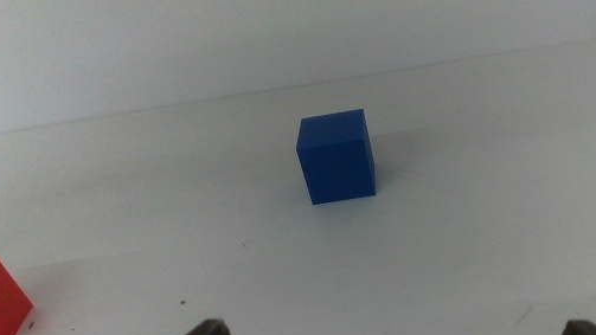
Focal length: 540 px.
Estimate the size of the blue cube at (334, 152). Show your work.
True size: about 6.9 cm
Edge pixels: (328, 115), (342, 199)
Apparent size = sqrt((342 - 328)^2 + (199 - 115)^2) = 85 px
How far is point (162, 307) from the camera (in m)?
0.355
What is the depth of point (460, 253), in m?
0.346
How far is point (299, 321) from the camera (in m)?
0.323
